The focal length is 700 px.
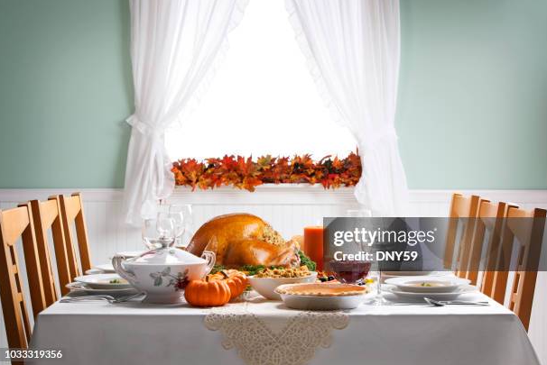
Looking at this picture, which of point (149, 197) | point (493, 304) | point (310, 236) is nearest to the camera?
point (493, 304)

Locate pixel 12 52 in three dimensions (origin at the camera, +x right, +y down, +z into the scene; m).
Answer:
(-1.44, -0.71, 3.83)

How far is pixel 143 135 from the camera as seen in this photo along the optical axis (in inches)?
148

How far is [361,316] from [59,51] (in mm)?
2872

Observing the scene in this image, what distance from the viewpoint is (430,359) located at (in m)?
1.53

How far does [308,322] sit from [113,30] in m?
2.75

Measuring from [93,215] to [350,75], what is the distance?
1.62 metres

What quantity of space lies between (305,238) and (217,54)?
1838 millimetres

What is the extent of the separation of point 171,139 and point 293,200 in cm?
78

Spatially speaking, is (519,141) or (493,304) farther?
(519,141)

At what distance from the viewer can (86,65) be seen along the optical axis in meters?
3.85

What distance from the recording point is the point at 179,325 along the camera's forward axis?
1525 mm

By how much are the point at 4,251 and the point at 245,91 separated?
2.38 meters

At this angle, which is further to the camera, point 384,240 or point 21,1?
point 21,1

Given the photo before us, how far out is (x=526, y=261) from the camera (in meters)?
2.01

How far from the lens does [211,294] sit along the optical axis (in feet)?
5.32

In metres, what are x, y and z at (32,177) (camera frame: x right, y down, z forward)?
(-1.34, -0.03, 3.86)

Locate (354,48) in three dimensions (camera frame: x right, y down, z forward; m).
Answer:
(0.44, -0.73, 3.80)

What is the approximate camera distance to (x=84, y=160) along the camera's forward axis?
12.7 feet

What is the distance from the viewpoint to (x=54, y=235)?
8.59 feet

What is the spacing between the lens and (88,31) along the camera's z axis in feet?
12.6

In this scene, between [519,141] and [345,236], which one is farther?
[519,141]

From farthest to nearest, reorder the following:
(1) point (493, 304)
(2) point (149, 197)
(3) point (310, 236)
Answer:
(2) point (149, 197) > (3) point (310, 236) > (1) point (493, 304)
